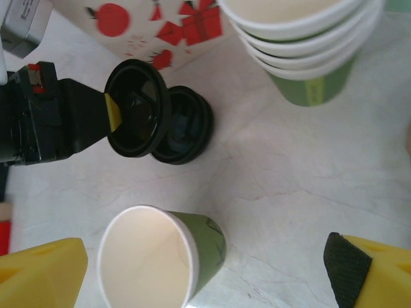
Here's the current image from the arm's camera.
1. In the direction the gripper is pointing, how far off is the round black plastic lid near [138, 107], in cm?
About 16.5 cm, forward only.
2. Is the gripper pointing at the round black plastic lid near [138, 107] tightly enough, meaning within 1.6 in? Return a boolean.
false
